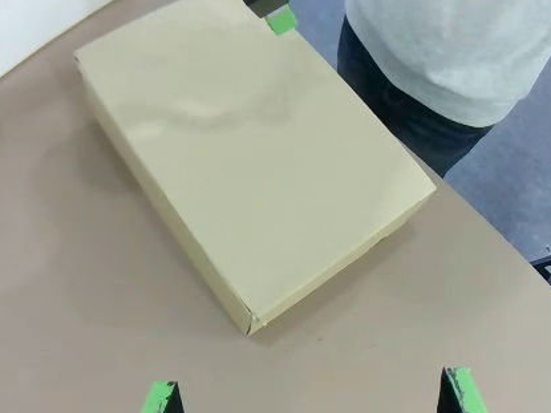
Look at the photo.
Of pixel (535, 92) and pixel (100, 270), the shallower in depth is pixel (100, 270).
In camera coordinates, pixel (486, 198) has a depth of 1.606 m.
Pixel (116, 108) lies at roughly 0.442 m from the camera.
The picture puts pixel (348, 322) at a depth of 0.508 m.
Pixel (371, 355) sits 0.496 m from the camera.
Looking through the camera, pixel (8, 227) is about 0.508 m away.
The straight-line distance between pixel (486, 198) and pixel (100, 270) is 1.456 m.
